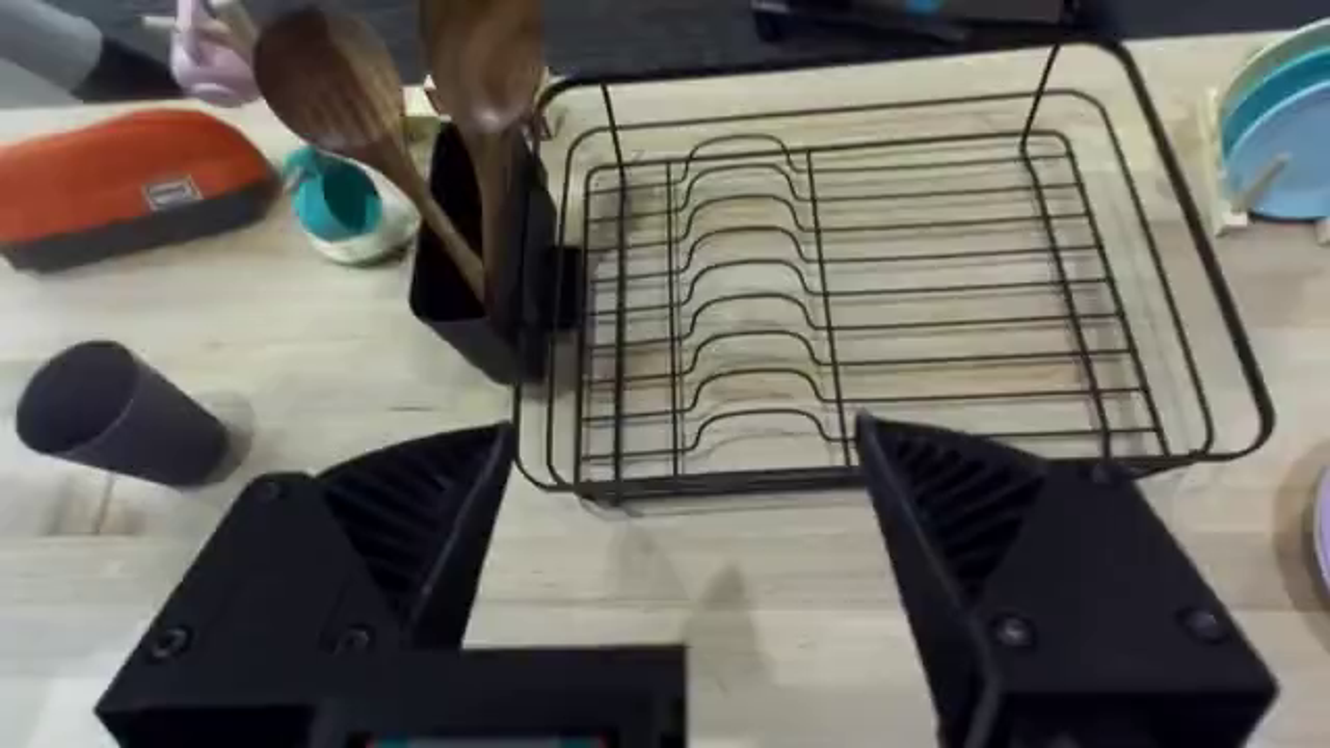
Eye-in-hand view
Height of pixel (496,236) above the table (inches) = 4.7
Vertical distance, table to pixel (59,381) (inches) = 3.7
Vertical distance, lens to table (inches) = 19.0
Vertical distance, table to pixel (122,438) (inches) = 3.6
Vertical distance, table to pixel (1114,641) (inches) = 15.0
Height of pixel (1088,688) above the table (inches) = 15.2
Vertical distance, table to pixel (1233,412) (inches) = 0.0
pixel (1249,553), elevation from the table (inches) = 0.0
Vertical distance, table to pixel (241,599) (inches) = 15.2
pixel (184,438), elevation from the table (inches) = 1.8
